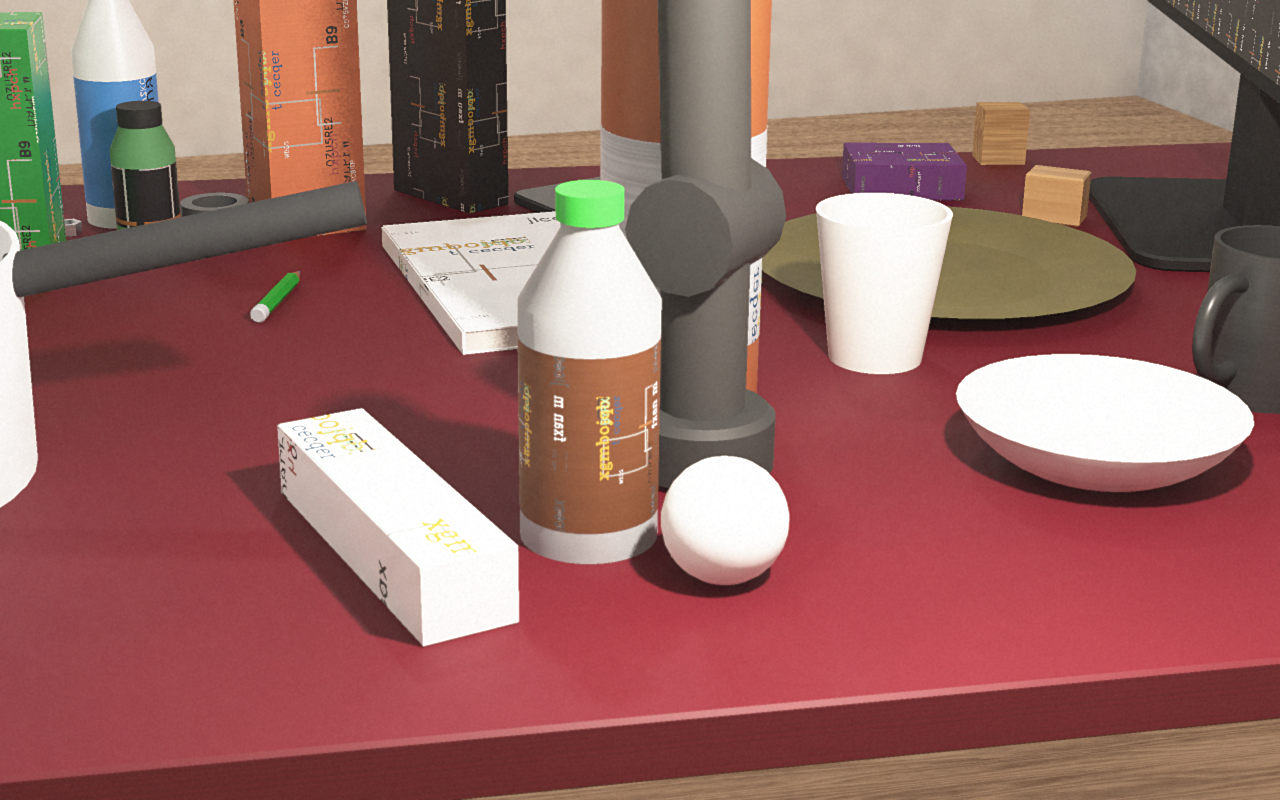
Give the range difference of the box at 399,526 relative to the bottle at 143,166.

-0.470 m.

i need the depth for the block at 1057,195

1.364 m.

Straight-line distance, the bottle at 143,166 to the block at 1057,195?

0.653 m.

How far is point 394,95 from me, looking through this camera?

1.406 m.

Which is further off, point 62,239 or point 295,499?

Point 62,239.

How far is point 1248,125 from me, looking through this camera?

1.328 m.

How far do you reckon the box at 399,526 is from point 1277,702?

0.378 m.

